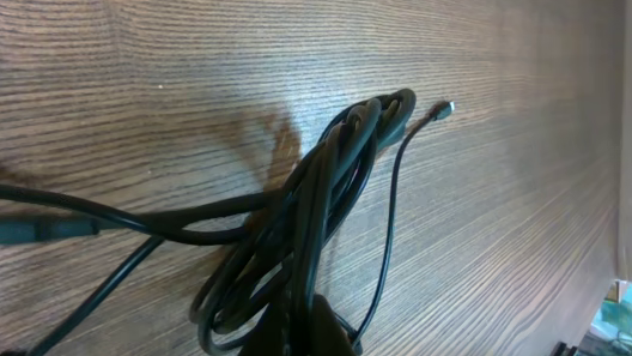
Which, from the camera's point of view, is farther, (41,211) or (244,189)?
(244,189)

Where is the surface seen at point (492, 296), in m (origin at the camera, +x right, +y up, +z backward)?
(0.170, -0.114, -0.380)

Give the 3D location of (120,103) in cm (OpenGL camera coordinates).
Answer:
(-7.1, 2.7, -13.7)

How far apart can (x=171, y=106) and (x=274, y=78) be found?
5.4 cm

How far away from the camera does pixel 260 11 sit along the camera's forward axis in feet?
0.576

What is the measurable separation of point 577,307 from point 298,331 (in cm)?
69.0

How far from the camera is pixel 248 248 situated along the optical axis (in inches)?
6.33

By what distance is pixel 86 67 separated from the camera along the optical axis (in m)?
0.129

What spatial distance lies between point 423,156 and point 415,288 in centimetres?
9.5

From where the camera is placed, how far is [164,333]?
0.154m

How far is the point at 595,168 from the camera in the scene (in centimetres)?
63.1

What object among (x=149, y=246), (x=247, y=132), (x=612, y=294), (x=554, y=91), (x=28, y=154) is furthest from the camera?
(x=612, y=294)

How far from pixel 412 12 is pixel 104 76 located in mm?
201

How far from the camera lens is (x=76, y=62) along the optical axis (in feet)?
0.414

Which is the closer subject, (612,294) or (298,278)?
(298,278)

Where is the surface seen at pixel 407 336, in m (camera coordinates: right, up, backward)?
(0.065, -0.112, -0.278)

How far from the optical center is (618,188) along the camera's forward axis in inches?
30.21

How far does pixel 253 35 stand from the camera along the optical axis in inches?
6.85

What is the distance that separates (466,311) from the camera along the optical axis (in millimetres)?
340

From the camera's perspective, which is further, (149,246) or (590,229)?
(590,229)

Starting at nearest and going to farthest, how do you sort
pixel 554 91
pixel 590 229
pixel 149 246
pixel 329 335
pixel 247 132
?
pixel 329 335
pixel 149 246
pixel 247 132
pixel 554 91
pixel 590 229

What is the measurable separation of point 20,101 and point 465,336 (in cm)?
35.7
